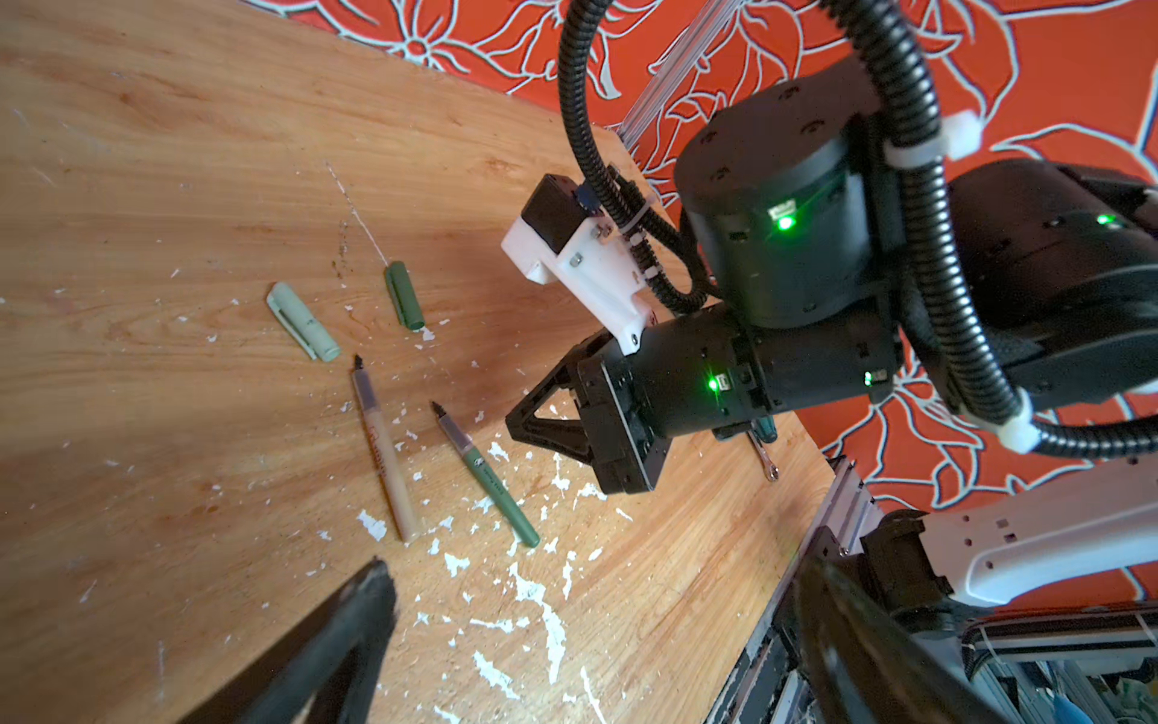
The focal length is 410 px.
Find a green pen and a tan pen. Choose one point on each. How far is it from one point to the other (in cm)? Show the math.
Green pen: at (460, 438), depth ≈ 30.5 cm
Tan pen: at (408, 523), depth ≈ 25.2 cm
Gap in the image plane ≈ 4.2 cm
Depth gap = 30.5 − 25.2 = 5.3 cm
Distance = √(gap in the image plane² + depth gap²) = √(4.2² + 5.3²) = 6.8 cm
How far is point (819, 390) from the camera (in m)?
0.170
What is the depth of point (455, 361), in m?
0.339
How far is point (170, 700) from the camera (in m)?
0.173
